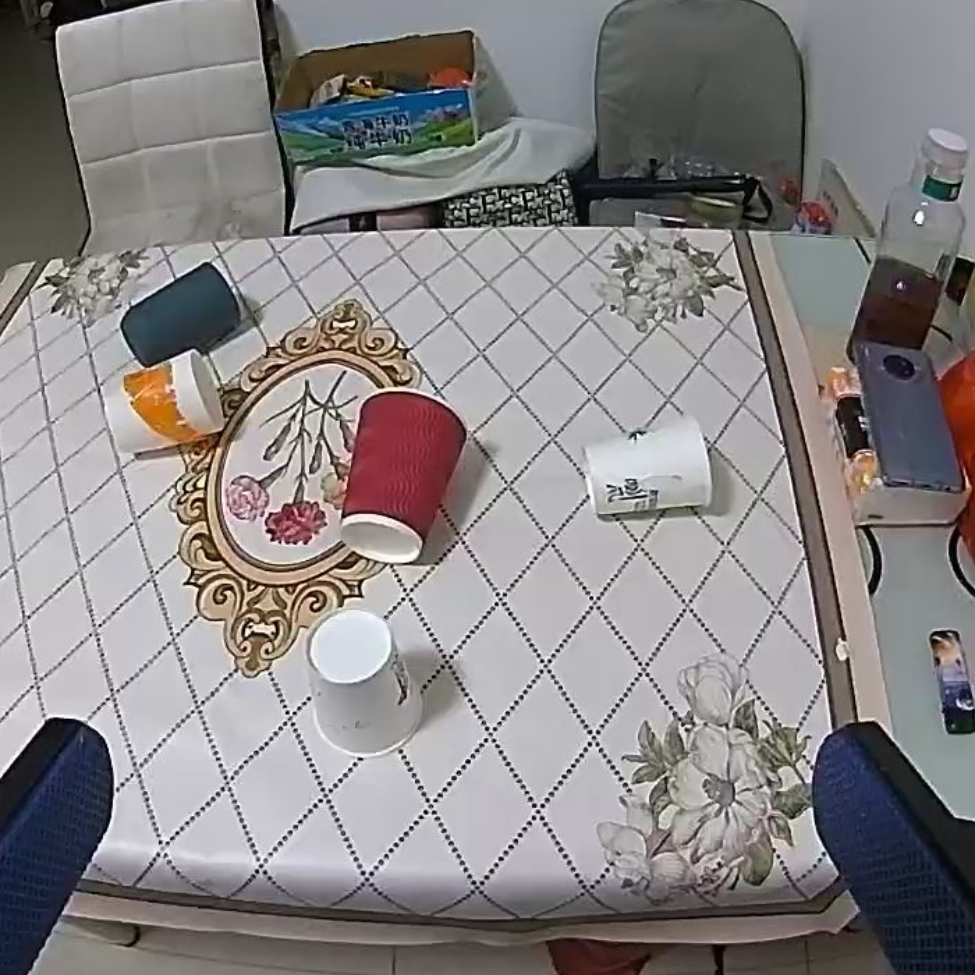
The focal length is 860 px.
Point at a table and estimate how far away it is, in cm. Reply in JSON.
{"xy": [133, 791], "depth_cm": 53.8}
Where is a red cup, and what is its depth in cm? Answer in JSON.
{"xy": [400, 474], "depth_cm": 63.0}
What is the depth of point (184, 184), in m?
1.536
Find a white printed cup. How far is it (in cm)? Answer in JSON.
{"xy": [651, 467], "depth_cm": 63.5}
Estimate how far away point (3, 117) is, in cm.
317.0
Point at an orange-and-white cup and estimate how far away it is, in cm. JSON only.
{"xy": [167, 401], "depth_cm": 69.8}
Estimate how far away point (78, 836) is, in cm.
10.4
